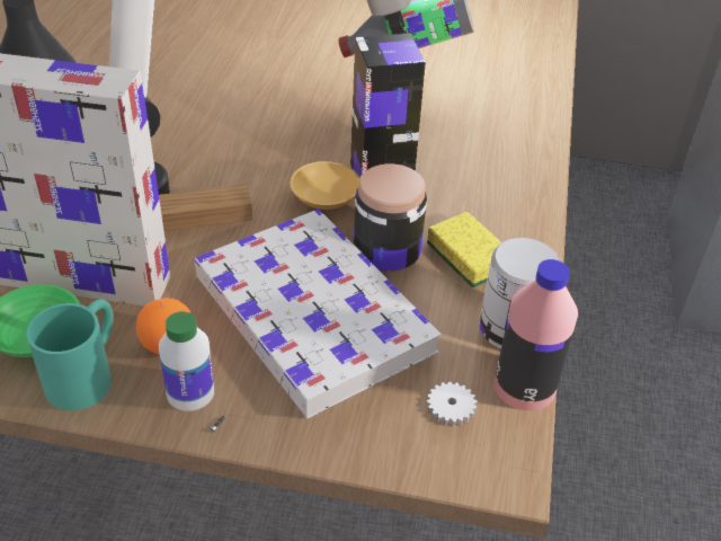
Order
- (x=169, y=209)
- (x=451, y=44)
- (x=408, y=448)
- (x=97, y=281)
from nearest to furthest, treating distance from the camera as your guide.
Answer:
(x=408, y=448) < (x=97, y=281) < (x=169, y=209) < (x=451, y=44)

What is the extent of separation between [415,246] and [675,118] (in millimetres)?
1792

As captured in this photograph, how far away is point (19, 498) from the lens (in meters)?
1.865

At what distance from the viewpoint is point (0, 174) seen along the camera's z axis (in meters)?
0.954

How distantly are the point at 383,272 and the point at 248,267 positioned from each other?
16.4 cm

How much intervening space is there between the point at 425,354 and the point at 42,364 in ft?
1.301

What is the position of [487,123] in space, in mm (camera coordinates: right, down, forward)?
(185, -215, 1351)

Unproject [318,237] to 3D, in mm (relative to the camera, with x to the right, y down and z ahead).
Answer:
(-51, -40, 1110)

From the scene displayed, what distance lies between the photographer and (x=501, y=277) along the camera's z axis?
0.962 metres

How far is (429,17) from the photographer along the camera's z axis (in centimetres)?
126.5

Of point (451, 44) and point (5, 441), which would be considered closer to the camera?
point (451, 44)

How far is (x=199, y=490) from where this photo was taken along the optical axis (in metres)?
1.894

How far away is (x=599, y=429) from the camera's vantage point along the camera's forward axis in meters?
2.043

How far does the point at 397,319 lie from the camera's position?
1.015 meters

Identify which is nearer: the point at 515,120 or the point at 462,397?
the point at 462,397

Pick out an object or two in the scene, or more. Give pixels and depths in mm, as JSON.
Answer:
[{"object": "gear", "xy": [447, 410], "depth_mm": 953}, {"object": "jar", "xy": [390, 216], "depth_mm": 1052}, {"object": "bottle", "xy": [186, 363], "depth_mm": 902}]

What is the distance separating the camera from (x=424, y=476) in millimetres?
904

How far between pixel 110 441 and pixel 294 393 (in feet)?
0.619
